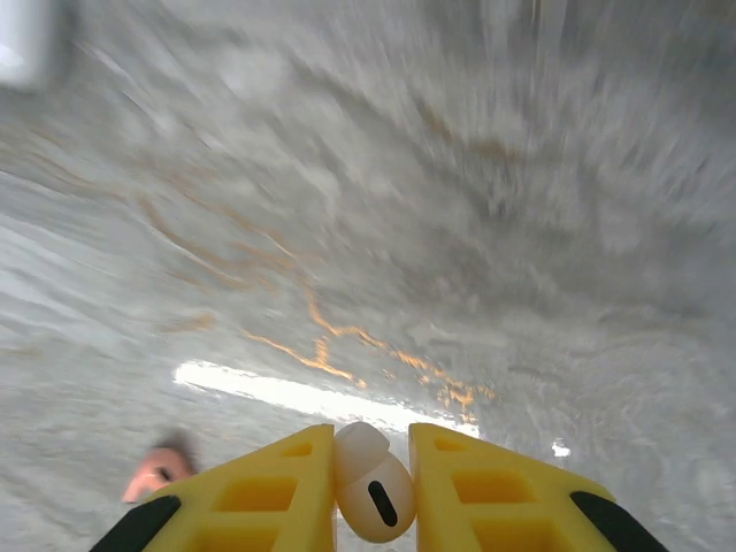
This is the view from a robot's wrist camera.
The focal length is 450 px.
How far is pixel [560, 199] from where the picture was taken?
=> 13.4 centimeters
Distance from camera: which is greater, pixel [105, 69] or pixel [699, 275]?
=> Pixel [105, 69]
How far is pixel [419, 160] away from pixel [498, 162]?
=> 2.4 centimeters
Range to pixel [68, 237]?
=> 17.1 centimeters
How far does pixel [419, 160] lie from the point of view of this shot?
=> 14.1 centimeters
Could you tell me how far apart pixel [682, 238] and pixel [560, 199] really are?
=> 3.6 centimeters
